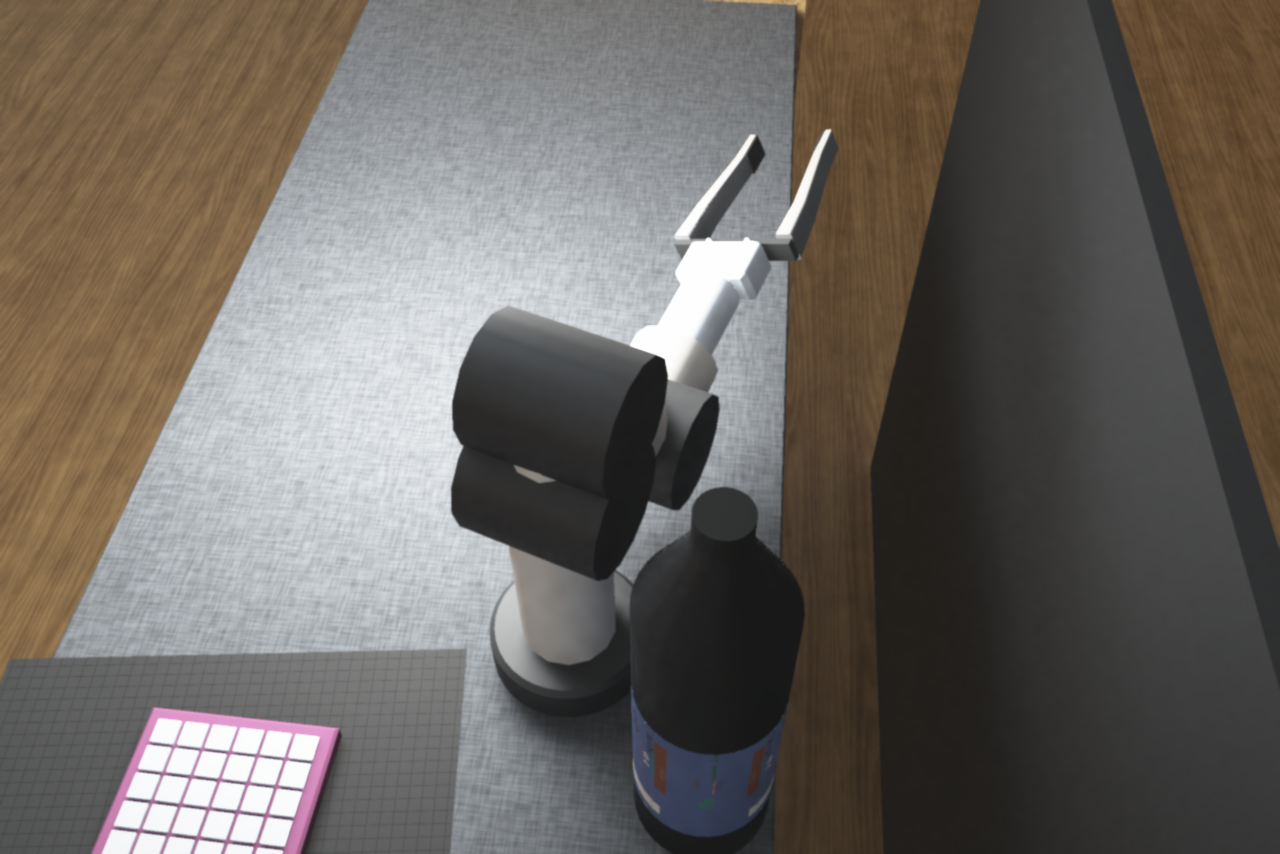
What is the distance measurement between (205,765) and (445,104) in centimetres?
76.7

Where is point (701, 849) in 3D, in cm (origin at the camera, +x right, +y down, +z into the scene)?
(3.8, 26.1, 71.6)

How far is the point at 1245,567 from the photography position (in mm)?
588

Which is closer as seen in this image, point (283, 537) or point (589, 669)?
point (589, 669)

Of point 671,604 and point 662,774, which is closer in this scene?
point 671,604

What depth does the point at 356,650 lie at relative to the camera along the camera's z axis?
829mm

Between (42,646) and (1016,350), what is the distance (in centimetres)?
156.7

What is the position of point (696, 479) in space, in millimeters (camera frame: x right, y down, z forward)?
(40, 37, 819)

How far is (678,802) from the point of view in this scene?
2.196ft

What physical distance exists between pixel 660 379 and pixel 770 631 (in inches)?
6.48

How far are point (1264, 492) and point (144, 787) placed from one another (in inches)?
75.24

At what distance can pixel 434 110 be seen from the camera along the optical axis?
1.254m

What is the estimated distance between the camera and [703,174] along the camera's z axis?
117.9cm

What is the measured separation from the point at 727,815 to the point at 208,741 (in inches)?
13.71

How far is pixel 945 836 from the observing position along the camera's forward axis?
4.053ft

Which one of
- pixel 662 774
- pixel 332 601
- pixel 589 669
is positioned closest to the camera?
pixel 662 774

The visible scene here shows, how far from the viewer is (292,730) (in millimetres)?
774

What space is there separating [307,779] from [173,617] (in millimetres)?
181

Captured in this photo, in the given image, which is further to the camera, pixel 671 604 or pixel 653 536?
pixel 653 536

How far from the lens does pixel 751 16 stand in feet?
4.506

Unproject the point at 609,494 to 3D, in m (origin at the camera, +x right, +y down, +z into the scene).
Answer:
(-0.017, 0.037, 0.628)

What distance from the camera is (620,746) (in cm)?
78.0

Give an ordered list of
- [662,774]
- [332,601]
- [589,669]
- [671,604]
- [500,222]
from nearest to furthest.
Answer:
[671,604] < [662,774] < [589,669] < [332,601] < [500,222]
